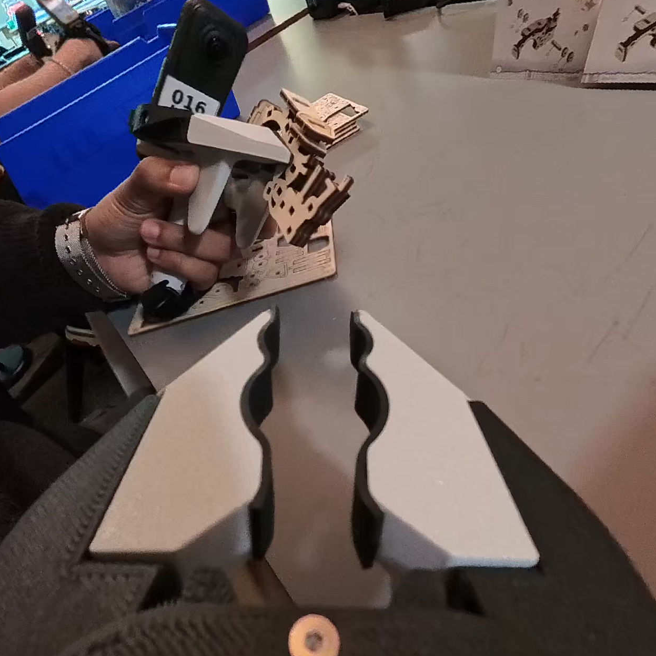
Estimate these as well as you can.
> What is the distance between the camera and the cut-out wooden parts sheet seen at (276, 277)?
approximately 30.7 cm
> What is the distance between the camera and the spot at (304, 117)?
approximately 19.2 cm
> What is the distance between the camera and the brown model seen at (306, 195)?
approximately 18.4 cm
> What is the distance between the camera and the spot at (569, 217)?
approximately 25.2 cm
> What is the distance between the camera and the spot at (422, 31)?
approximately 55.4 cm
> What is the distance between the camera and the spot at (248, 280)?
approximately 31.5 cm
